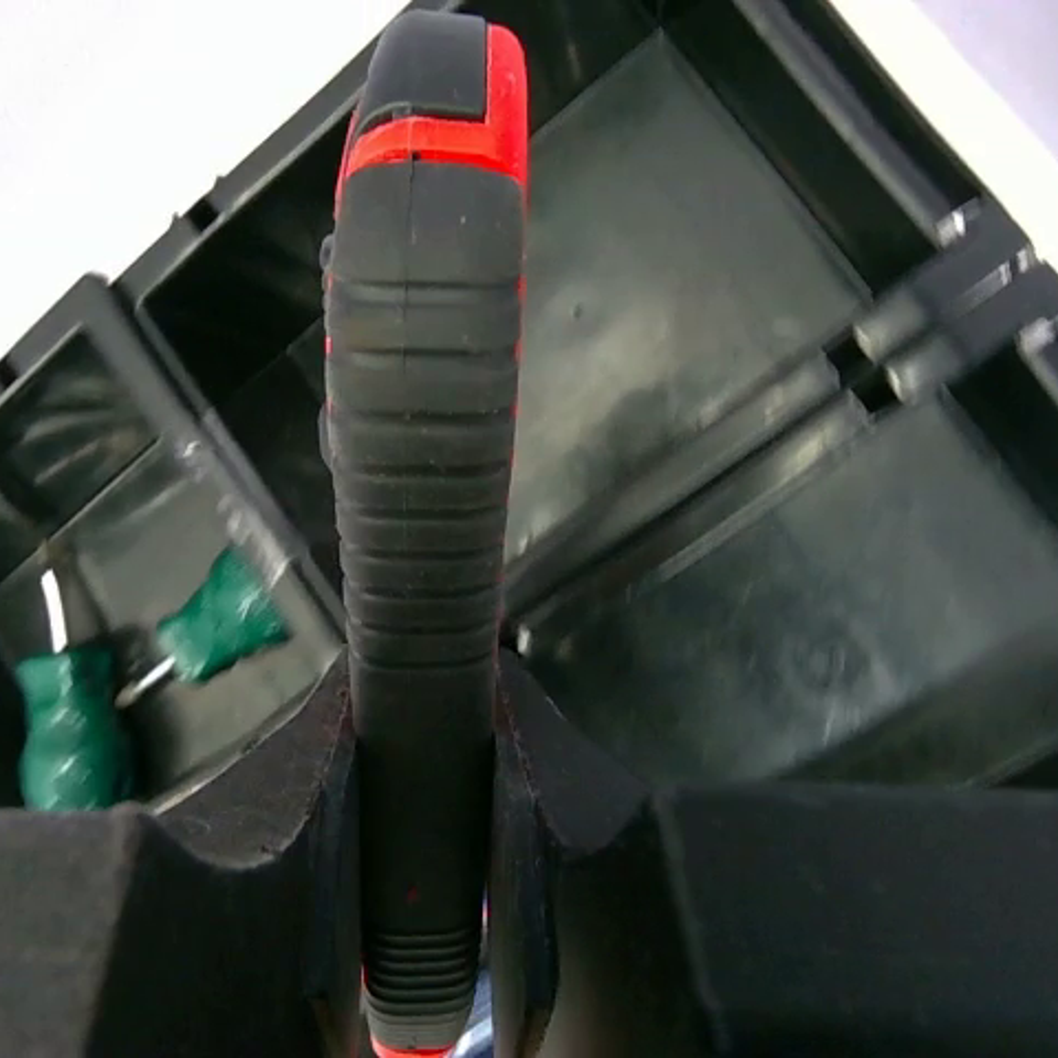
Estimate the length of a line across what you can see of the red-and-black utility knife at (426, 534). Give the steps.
Actual size ~ 1.6 cm
Edge pixels: (339, 531), (504, 538)
Apparent size = sqrt((504 - 339)**2 + (538 - 531)**2) = 165 px
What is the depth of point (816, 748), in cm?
24.0
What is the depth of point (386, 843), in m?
0.100
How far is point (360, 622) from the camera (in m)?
0.090
